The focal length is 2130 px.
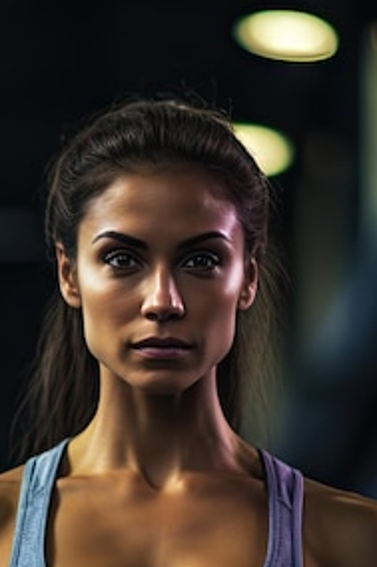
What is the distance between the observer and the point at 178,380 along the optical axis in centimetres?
172

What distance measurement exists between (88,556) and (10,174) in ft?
19.8

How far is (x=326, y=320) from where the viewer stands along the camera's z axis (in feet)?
24.6

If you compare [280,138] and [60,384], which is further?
[280,138]

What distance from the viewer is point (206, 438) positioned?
1.79 m

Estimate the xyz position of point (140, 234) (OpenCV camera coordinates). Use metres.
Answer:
(-0.04, -0.04, 1.72)

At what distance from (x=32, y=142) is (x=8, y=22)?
1.04m

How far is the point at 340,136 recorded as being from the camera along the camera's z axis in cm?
680

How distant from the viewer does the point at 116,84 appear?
22.2 ft

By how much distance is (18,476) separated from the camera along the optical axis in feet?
5.89

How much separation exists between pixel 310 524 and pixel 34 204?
6.06m

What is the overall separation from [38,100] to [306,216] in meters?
1.16

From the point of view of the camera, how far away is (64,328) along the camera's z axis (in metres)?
1.89

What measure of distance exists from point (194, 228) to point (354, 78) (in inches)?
190

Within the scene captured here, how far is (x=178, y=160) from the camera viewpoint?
5.80 feet

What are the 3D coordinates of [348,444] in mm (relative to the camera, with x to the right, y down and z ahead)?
(665, 668, 8846)

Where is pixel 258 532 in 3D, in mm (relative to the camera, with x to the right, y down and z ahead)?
(57, 202, 1722)

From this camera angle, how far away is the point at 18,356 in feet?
32.3

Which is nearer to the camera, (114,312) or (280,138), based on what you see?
(114,312)

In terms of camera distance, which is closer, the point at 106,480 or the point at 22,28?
the point at 106,480

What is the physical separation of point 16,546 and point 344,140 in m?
5.12
